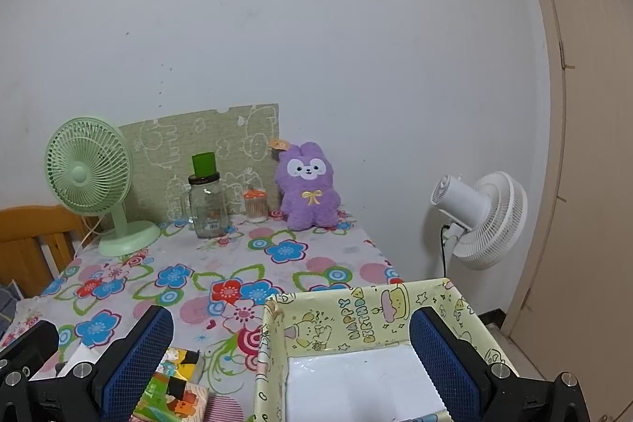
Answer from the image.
Trimming a strip off just one side edge, which side, right or left, would you crop to cut out the white floor fan at pixel (x=487, y=213) but keep the fuzzy purple plush rabbit?
(A) left
(B) right
=> (B) right
Which side, right or left, should the arm veer to deliberately nudge the round mint-green desk fan at pixel (x=87, y=159)?
(A) left
(B) right
=> (A) left
